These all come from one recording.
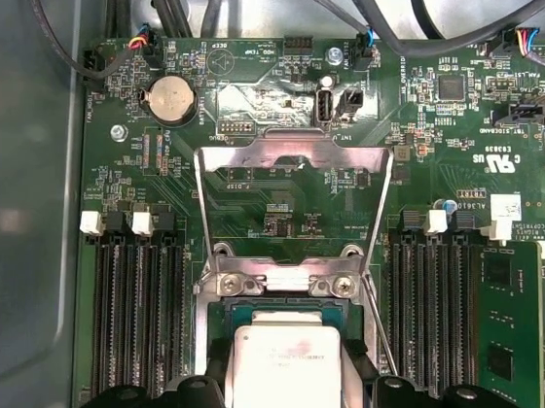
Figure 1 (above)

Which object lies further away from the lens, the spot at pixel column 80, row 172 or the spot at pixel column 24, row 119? Of the pair the spot at pixel column 80, row 172 and the spot at pixel column 24, row 119, the one farther out is the spot at pixel column 80, row 172.
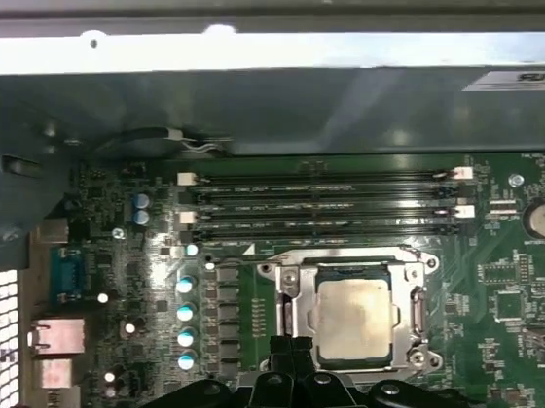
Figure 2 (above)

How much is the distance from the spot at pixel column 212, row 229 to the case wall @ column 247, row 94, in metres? Measured point to point, the spot at pixel column 212, row 229 and the case wall @ column 247, row 94 are 0.104 m apart.
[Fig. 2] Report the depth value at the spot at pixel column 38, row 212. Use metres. The camera is separated from the spot at pixel column 38, row 212 by 0.157 m.
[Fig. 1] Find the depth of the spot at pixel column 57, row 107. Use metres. The estimated depth of the spot at pixel column 57, row 107 from the camera is 0.152 m.
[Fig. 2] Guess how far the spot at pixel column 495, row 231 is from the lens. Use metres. The spot at pixel column 495, row 231 sits 0.224 m from the camera.
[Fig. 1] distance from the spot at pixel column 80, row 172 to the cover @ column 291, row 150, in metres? The segment joining the spot at pixel column 80, row 172 and the cover @ column 291, row 150 has a length of 0.093 m.
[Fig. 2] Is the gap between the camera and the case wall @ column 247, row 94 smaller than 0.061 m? nope
